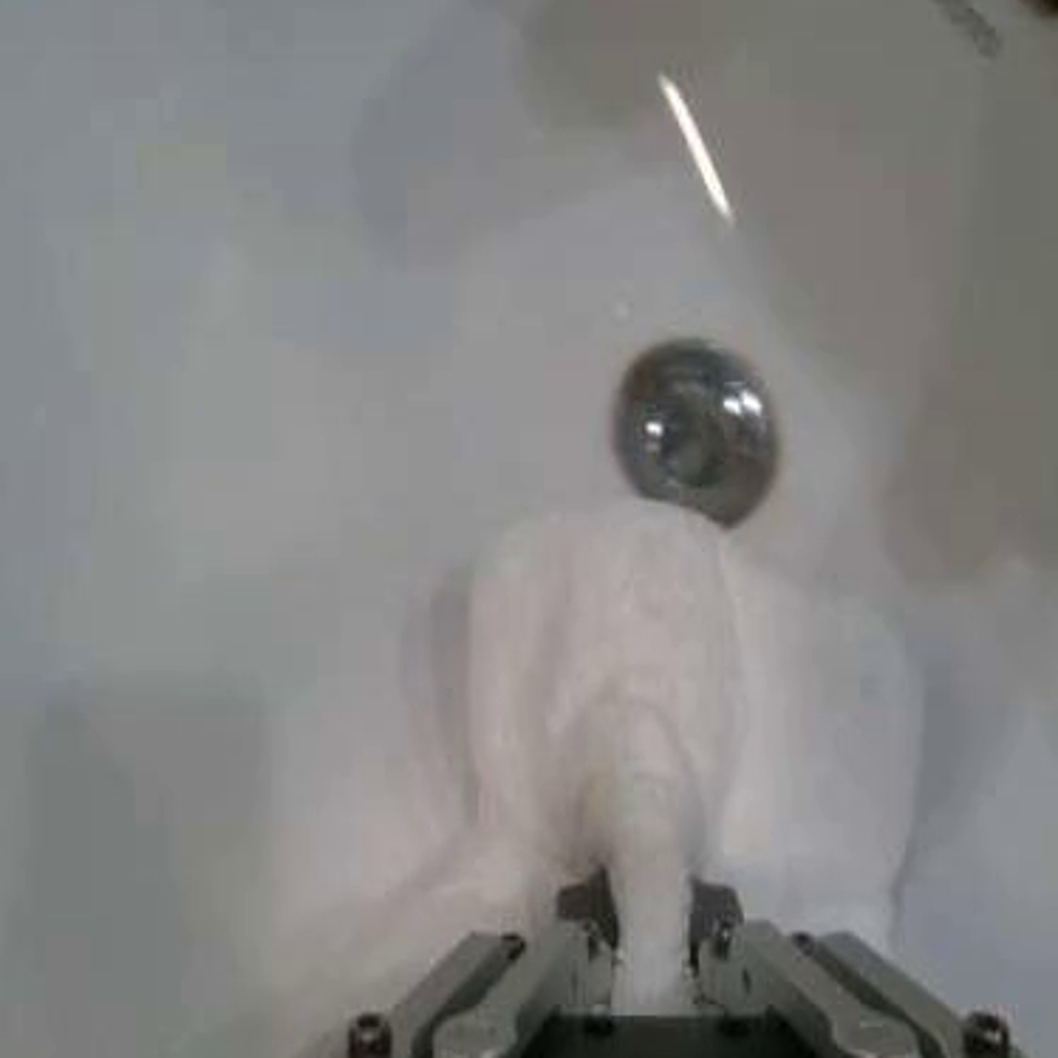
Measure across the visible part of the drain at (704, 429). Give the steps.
Real size ~ 6.0 cm
Opposite edges: (617, 398), (774, 454)
Size in pixels = sqrt((774 - 617)**2 + (454 - 398)**2) = 167 px
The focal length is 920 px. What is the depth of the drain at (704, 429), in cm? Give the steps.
Depth = focal length * real size / size in pixels = 920 * 6.0 / 167 = 33.1 cm
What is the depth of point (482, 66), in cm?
33.6
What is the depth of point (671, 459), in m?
0.341
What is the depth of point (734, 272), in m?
0.343
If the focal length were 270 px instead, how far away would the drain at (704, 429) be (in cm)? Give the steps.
Depth = focal length * real size / size in pixels = 270 * 6.0 / 167 = 9.7 cm
